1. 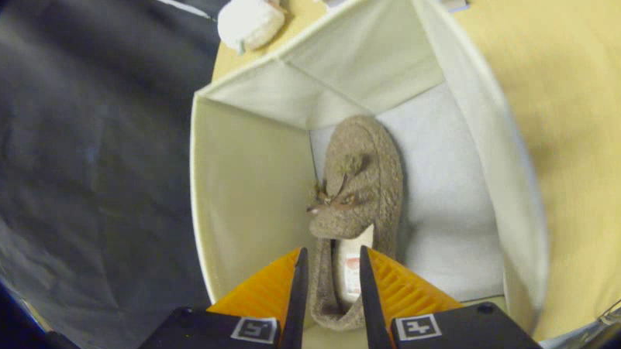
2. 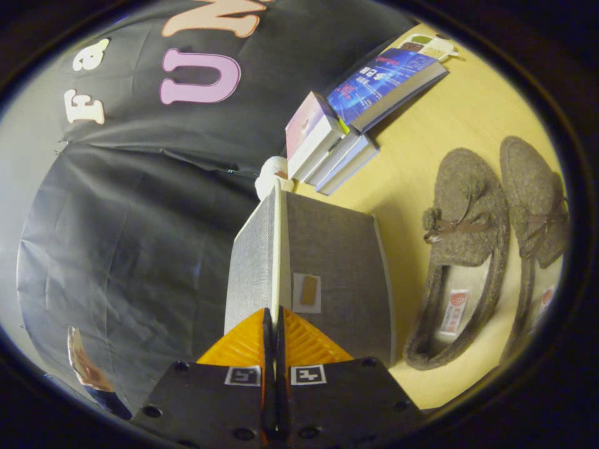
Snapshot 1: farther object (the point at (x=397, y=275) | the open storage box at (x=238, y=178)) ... open storage box at (x=238, y=178)
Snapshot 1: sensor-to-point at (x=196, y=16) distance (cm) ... 60.8
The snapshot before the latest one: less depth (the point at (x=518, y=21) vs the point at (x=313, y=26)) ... point at (x=313, y=26)
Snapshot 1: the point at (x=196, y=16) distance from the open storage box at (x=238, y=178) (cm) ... 77.3
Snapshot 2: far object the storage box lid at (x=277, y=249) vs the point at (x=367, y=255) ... point at (x=367, y=255)
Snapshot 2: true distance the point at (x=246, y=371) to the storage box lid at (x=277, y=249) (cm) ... 11.6
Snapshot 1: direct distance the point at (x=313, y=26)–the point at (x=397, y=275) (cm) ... 15.7
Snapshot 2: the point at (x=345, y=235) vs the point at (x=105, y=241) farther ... point at (x=105, y=241)
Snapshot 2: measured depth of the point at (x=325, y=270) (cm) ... 18.9
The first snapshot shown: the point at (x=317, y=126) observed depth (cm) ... 28.5
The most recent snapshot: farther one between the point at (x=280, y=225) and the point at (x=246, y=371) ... point at (x=280, y=225)
